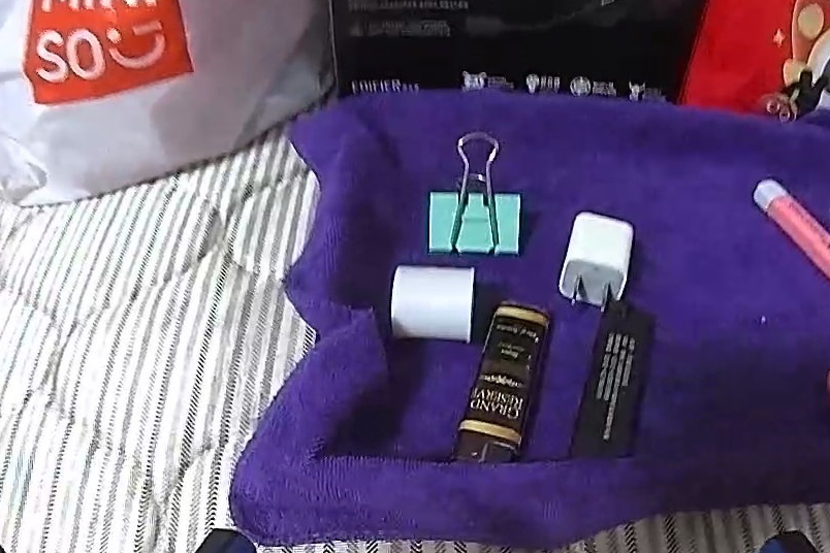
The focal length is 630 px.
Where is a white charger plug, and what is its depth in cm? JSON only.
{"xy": [597, 258], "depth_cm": 26.0}
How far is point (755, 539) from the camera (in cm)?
22.8
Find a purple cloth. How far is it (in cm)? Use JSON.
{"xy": [726, 469], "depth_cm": 20.7}
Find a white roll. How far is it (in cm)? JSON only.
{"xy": [432, 304], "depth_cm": 24.2}
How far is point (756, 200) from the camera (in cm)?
32.7
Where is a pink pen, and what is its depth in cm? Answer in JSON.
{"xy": [813, 240], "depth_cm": 30.3}
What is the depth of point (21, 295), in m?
0.265
